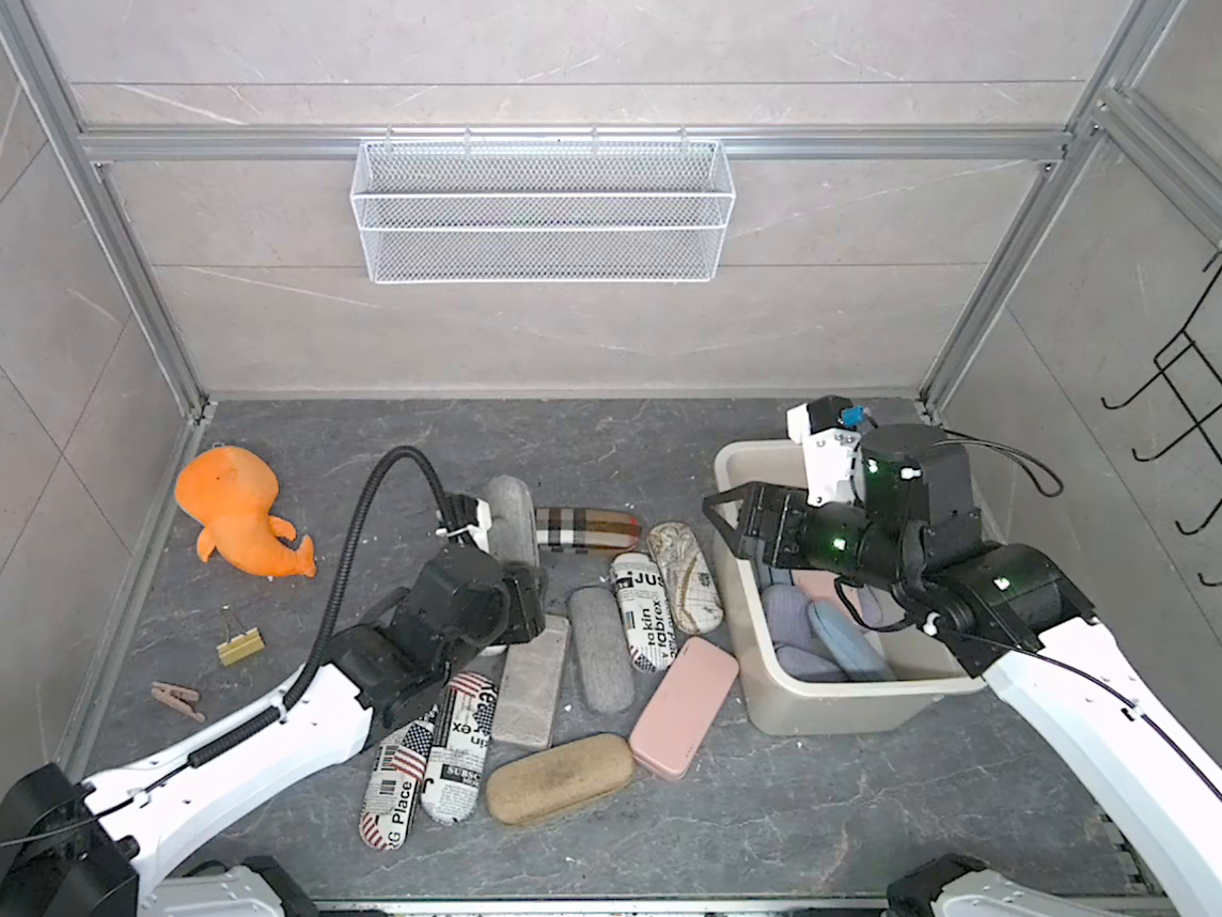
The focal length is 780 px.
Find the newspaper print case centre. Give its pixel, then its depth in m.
(653, 638), 0.933 m
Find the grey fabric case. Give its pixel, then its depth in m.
(606, 670), 0.904 m
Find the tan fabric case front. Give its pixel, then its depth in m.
(516, 787), 0.825 m
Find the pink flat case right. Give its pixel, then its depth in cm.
(690, 692), 90.2 cm
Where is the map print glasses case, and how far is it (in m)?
(694, 595), 0.970 m
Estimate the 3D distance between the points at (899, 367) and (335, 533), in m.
0.912
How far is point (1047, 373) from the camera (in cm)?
102.5
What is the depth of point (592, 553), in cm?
103.2
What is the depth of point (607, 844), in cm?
82.0
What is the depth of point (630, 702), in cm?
89.0
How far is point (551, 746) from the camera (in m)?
0.865
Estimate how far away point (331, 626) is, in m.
0.573
